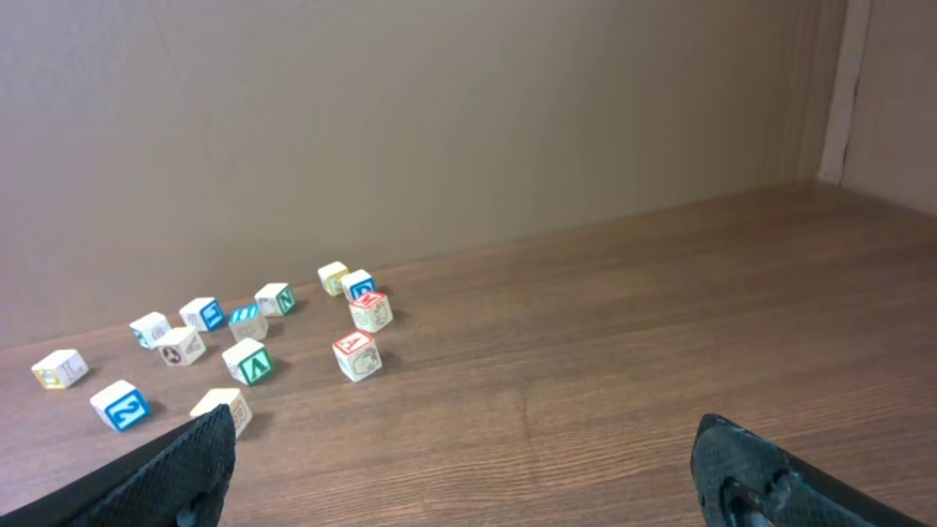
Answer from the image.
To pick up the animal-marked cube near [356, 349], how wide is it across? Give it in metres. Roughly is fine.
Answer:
~0.03 m
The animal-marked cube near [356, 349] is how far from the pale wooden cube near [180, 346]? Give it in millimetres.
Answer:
~219 mm
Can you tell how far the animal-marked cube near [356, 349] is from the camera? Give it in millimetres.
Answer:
~421 mm
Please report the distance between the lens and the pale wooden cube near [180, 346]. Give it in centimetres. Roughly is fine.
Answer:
~50 cm
